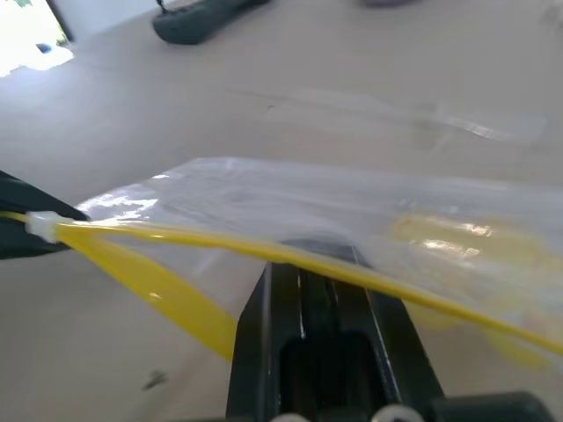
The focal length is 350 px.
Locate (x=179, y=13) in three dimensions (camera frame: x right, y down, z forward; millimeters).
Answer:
(-121, -236, 414)

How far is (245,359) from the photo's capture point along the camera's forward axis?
0.196ft

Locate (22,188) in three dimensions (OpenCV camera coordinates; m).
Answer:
(-0.086, -0.007, 0.115)

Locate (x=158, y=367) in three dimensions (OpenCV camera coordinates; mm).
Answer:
(-43, 56, 124)

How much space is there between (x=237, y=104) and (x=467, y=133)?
15.9 cm

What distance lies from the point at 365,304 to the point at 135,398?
3.79 inches

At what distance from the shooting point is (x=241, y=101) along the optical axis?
0.878 ft

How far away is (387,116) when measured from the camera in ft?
0.755

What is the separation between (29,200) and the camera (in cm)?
11.5

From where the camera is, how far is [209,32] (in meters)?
0.405

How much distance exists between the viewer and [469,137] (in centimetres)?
20.5

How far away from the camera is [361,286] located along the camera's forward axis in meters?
0.068

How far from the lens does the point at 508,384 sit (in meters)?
0.107

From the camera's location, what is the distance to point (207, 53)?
35.8cm
